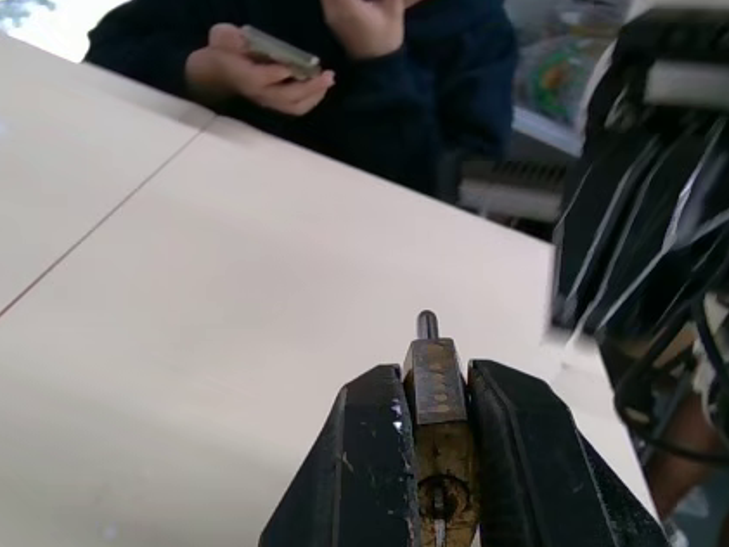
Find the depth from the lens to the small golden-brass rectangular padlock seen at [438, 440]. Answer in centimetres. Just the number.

8.4

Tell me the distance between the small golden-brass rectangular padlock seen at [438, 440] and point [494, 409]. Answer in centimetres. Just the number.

0.9

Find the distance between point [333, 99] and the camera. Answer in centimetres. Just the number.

73.4

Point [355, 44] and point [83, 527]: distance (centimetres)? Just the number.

55.4

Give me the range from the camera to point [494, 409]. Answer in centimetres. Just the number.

8.0

